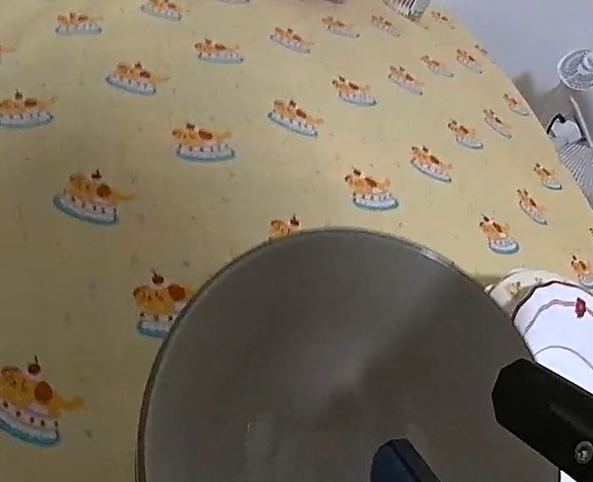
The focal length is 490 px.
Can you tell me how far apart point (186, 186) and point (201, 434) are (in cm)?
18.2

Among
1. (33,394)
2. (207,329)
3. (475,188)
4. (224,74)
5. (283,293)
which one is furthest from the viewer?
(475,188)

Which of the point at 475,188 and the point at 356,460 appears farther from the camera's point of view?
the point at 475,188

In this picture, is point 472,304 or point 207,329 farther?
point 472,304

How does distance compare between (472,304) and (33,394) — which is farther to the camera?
(33,394)

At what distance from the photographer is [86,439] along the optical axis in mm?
177

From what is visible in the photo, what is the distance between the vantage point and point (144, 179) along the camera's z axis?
268 millimetres

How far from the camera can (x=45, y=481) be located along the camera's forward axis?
15.9 centimetres

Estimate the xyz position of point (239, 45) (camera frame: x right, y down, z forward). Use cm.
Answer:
(-4.1, -16.6, 39.1)

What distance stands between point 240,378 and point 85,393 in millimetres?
94

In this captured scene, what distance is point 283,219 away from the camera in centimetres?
28.8

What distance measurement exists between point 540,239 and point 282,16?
312mm

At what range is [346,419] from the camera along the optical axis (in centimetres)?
15.8

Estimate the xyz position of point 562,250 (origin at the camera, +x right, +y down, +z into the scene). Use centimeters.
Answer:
(24.3, 0.1, 39.8)

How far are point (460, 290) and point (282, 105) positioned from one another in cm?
23.9

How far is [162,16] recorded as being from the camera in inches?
15.10

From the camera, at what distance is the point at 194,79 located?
341 millimetres

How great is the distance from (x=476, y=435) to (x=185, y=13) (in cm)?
39.5

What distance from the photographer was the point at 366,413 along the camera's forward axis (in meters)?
0.16

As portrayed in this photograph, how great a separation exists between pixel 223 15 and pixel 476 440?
40.0 cm

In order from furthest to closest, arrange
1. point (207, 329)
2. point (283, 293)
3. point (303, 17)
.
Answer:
point (303, 17)
point (283, 293)
point (207, 329)

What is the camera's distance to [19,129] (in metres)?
0.26

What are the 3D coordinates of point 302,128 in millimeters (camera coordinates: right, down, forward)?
(6, -80, 347)
